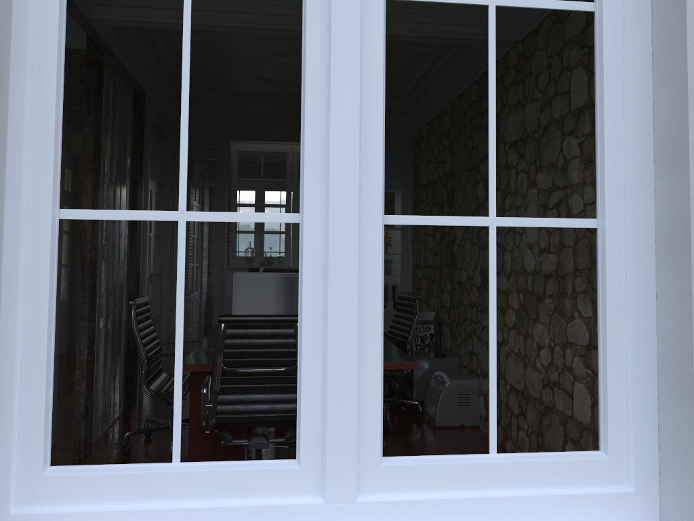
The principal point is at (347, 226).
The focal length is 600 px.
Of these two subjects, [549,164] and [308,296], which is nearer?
[308,296]

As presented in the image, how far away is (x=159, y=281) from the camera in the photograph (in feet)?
21.4

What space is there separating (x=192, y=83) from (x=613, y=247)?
5.10 meters

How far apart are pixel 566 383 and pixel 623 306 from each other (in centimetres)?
203

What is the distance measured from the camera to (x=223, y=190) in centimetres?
689

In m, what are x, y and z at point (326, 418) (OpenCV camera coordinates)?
(-0.05, 0.43, 1.35)

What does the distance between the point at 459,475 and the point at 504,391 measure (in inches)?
117

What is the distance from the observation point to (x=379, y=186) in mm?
1405

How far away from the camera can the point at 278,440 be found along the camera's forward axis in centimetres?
326

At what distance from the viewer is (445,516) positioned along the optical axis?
4.49ft

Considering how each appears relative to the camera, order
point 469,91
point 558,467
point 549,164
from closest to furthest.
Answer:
point 558,467 → point 549,164 → point 469,91

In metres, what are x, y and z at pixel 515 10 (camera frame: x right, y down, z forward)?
(1.10, -1.41, 3.92)

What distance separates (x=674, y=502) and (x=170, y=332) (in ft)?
19.8

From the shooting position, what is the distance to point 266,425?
3.13 meters

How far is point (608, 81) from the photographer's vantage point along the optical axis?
4.87 ft

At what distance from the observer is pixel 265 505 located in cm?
132

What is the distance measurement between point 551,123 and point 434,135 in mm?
2676

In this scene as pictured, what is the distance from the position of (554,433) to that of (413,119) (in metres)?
4.22

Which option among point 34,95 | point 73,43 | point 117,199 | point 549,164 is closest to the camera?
point 34,95

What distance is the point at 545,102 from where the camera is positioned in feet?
11.9

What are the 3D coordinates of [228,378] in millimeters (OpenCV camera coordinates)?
(-609, 777, 3070)

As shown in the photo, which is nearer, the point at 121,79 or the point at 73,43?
the point at 73,43

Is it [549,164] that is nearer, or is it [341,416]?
[341,416]
